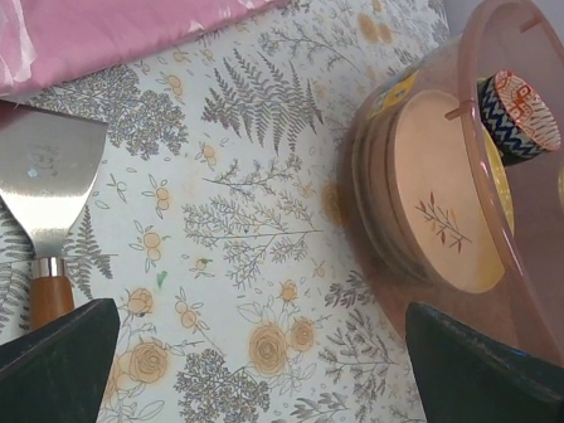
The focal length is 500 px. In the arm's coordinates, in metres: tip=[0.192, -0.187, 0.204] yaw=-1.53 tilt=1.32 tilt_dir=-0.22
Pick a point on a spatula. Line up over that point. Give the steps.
Spatula: pixel (40, 155)
Going straight down, the gripper lands at: (35, 363)
Gap right in the image ~ -0.018 m
Gap up in the image ~ 0.122 m
Image right, in the arm's axes = (cos(yaw), sin(yaw)) = (cos(-1.53), sin(-1.53)) = (0.041, -0.999)
Image up, in the arm's axes = (-sin(yaw), cos(yaw)) = (0.999, 0.041)
Move = gap right * image right + gap up * image up = -0.018 * (0.041, -0.999) + 0.122 * (0.999, 0.041) = (0.121, 0.023) m
New position = tip + move = (0.192, -0.187) + (0.121, 0.023) = (0.313, -0.164) m
Distance to move = sqrt(0.121**2 + 0.023**2) = 0.123 m
Lined up before the move (within 0.02 m)? 0.123 >= 0.02, so no
